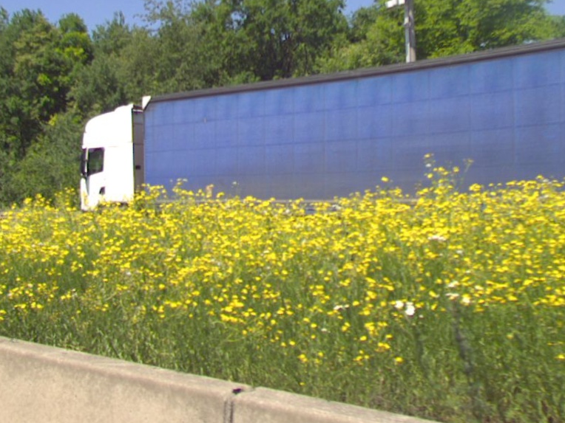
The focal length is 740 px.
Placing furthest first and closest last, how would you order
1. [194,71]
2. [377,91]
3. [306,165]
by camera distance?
[194,71] > [306,165] > [377,91]

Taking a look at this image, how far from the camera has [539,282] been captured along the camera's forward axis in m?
2.79

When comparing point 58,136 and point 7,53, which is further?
point 7,53

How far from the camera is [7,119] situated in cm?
6122

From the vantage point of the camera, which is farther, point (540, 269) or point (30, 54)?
point (30, 54)

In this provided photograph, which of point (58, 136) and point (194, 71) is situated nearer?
point (194, 71)

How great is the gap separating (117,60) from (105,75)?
928 centimetres

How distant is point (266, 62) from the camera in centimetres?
5220

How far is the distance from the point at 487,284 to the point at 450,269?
0.28 m

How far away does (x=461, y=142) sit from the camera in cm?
1353

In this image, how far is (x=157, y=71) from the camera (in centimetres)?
5763

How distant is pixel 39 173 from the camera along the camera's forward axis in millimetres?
56466

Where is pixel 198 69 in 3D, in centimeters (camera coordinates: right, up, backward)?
(-557, 909, -4817)

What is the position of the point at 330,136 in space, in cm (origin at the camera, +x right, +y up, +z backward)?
(96, 151, -1520)

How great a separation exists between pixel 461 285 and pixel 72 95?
59.6m

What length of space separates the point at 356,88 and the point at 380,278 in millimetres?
11929

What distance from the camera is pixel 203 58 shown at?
161 ft

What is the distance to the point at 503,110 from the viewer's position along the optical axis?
1303 cm

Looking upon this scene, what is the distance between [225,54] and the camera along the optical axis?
162 ft

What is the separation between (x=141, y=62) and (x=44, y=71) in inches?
499

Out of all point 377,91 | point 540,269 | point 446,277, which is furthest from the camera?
point 377,91

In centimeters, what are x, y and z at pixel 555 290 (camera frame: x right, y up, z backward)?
(88, -25, -248)

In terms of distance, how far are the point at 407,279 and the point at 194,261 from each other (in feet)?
3.32
